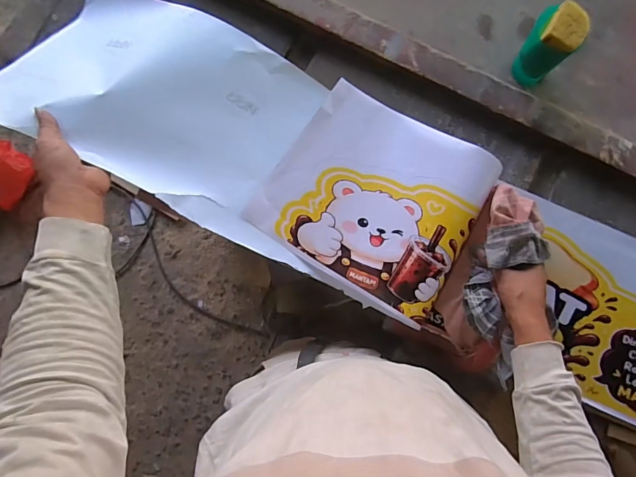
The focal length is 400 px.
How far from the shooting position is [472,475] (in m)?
0.271

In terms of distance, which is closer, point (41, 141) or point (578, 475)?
point (578, 475)

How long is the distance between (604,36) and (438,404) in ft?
2.379

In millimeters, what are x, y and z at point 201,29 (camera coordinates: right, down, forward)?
(-168, -306, 608)

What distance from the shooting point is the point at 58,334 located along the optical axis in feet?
1.328

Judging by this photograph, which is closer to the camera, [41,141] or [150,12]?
[41,141]

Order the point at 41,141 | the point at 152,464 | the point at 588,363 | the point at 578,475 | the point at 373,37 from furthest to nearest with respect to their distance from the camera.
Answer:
the point at 152,464 → the point at 373,37 → the point at 588,363 → the point at 41,141 → the point at 578,475

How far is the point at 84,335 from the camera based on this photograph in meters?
0.420

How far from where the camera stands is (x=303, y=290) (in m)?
1.497

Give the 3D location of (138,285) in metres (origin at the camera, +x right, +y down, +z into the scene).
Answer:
(-0.682, 0.179, 1.627)

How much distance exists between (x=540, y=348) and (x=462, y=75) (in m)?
0.466

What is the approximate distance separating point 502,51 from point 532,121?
14.4cm

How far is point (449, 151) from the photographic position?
59.0cm

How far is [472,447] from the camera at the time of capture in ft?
0.979

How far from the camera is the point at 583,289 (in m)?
0.612

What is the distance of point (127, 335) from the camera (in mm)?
1580

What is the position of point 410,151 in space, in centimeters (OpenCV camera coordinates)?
(14.6, -13.6, 61.3)

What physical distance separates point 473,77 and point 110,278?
0.627 metres

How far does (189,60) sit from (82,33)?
0.183 meters

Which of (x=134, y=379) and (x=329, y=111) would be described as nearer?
(x=329, y=111)

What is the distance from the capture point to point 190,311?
1.574m

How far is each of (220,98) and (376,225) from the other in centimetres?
29.4

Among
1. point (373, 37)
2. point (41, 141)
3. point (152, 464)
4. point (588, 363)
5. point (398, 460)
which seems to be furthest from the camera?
point (152, 464)
